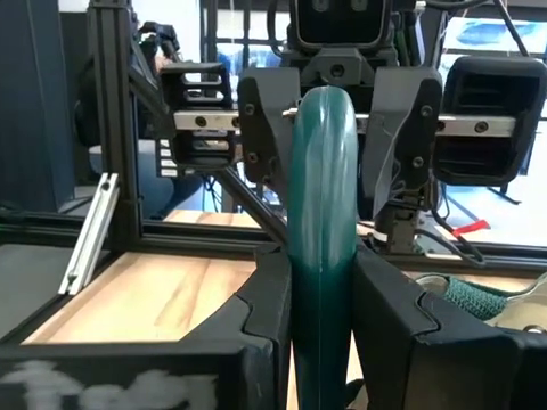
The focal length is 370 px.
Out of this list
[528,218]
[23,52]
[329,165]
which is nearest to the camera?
[329,165]

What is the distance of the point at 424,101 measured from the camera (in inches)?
6.15

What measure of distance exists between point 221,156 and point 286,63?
0.062m

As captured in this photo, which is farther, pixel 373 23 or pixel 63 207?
pixel 63 207

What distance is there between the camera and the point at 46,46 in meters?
2.646

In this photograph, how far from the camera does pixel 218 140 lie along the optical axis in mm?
208

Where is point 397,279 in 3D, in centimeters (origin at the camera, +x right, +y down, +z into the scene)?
(2.7, 1.6, 8.1)

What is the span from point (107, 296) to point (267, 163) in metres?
0.297

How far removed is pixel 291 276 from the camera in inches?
3.38

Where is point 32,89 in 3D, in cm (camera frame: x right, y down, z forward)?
(-163.6, -78.7, 257.2)

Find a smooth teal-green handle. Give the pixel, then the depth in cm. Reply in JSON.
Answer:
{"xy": [324, 195], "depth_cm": 9.1}

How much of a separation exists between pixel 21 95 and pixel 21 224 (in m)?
2.542

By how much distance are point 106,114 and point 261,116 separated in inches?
13.63

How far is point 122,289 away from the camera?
410mm

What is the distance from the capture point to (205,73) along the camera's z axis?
18.2 cm

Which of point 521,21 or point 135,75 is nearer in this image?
point 135,75

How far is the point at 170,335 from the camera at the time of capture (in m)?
0.336

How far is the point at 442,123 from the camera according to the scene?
174 millimetres
